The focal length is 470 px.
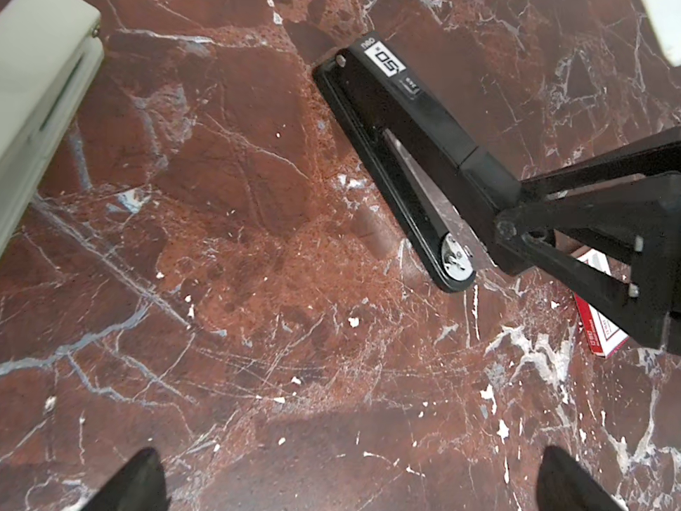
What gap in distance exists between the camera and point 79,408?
0.193 meters

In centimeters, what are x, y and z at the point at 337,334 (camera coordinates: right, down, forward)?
(-0.1, 3.8, 25.3)

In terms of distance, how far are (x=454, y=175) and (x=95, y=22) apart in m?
0.166

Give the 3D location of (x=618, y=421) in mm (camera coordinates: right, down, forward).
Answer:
(213, 117, 372)

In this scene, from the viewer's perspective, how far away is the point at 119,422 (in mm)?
199

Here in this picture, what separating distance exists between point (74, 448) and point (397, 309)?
0.163 m

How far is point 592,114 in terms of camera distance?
0.400 metres

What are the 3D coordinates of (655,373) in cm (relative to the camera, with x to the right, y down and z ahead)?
(26.6, 9.1, 40.6)

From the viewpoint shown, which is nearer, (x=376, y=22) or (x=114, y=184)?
(x=114, y=184)

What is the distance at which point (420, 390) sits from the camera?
0.278 m

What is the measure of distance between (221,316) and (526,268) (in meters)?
0.154

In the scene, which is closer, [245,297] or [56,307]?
[56,307]

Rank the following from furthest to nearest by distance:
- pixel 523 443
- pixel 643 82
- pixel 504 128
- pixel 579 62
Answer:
1. pixel 643 82
2. pixel 579 62
3. pixel 504 128
4. pixel 523 443

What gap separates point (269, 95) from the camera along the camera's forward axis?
0.800 ft

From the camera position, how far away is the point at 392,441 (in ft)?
0.870

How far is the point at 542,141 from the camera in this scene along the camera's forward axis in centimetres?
35.9

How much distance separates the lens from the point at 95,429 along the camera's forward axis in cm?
19.5

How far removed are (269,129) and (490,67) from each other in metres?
0.188

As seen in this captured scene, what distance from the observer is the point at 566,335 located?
1.148ft

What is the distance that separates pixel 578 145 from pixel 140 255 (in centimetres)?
34.6

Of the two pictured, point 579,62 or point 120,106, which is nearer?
point 120,106

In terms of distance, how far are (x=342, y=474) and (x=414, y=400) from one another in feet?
0.181

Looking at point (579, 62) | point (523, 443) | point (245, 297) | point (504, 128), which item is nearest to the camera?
point (245, 297)
